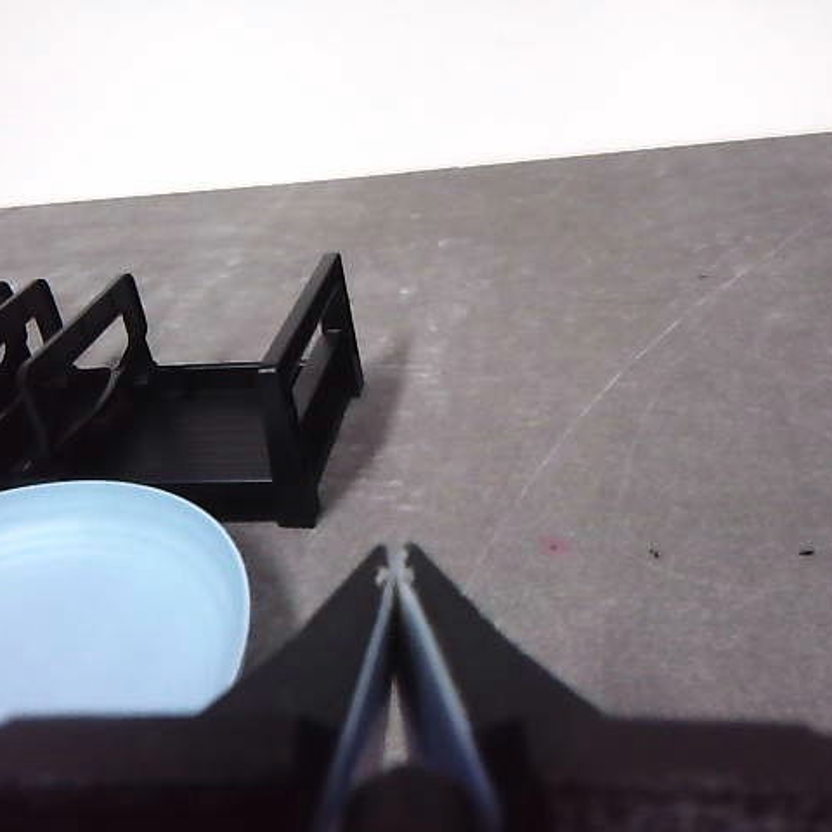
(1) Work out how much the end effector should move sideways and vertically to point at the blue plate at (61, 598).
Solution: left 13.6 cm, then down 11.4 cm
